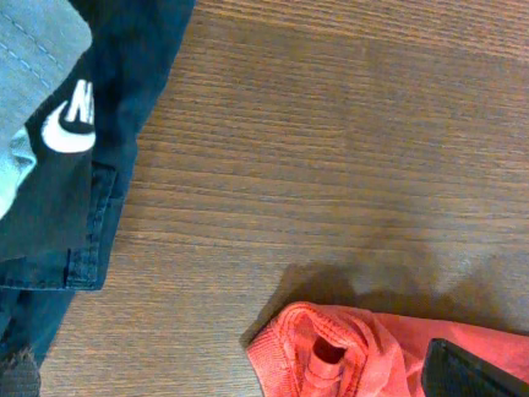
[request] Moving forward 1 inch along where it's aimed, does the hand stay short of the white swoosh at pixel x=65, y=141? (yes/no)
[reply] yes
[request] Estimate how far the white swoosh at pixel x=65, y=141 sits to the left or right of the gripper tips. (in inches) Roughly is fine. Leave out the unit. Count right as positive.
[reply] -2
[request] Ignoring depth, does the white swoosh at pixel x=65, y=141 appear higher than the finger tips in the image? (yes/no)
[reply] yes
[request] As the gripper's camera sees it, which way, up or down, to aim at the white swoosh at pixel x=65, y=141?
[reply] up
